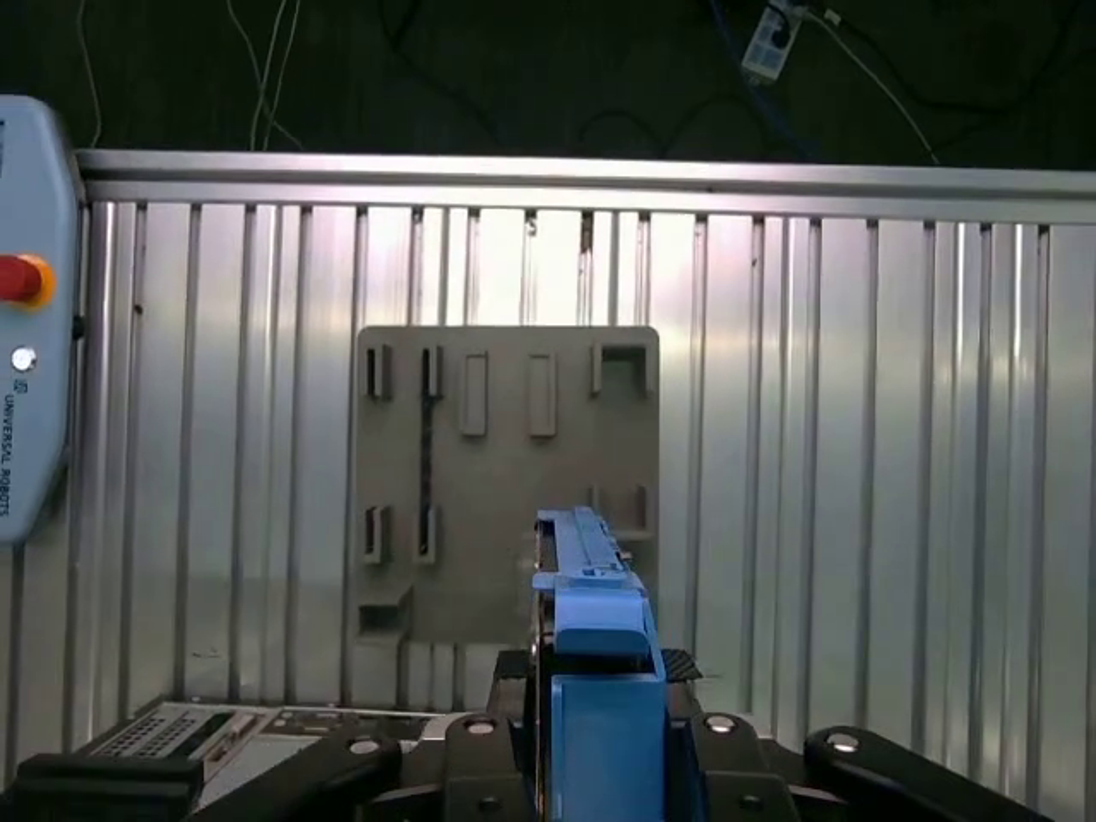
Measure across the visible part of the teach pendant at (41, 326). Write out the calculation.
Actual span ≈ 26.9 cm
Endpoints: (41, 103), (41, 507)
Span in the image = 507 - 103 = 404 px
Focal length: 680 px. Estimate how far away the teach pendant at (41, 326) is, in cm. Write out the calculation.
Depth = focal length · actual span / span in the image = 680 · 26.9 / 404 = 45.3 cm
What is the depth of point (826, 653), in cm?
46.9
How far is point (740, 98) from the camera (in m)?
1.303
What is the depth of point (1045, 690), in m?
0.465
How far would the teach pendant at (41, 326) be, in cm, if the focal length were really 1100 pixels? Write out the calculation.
Depth = focal length · actual span / span in the image = 1100 · 26.9 / 404 = 73.2 cm
